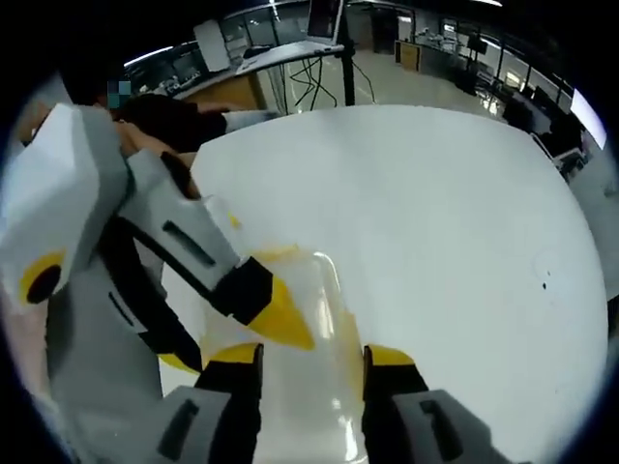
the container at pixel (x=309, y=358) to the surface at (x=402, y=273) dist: 133 millimeters
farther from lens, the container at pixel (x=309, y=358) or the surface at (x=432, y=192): the surface at (x=432, y=192)
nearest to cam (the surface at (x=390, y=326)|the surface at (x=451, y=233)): the surface at (x=390, y=326)
